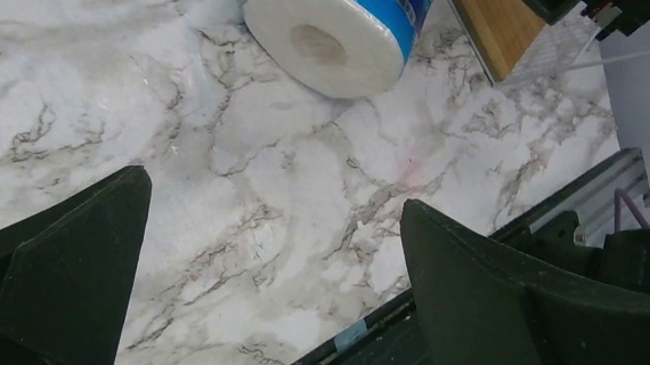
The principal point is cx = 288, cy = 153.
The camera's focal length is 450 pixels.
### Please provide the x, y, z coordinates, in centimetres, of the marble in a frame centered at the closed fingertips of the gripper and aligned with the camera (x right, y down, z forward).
(-11.2, -8.0, 11.4)

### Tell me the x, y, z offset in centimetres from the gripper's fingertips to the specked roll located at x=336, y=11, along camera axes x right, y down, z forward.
(3.4, -9.9, 10.2)

